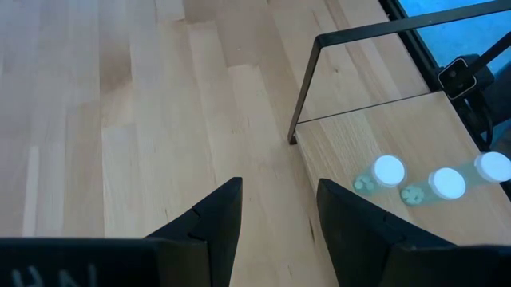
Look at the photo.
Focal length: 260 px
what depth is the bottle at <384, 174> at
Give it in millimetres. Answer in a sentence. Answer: Looking through the camera, the bottle at <384, 174> is about 222 mm away.
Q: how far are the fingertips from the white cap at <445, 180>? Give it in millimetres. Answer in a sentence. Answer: From the end effector fingertips to the white cap at <445, 180> it is 188 mm.
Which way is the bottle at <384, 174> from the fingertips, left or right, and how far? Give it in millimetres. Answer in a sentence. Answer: The lateral move that lines the hand up with the bottle at <384, 174> is 99 mm to the right.
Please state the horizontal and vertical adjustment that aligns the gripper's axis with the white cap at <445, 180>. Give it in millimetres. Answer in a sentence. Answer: In the gripper's frame, pointing the fingers straight at the white cap at <445, 180> calls for a shift of 151 mm to the right and 48 mm down.
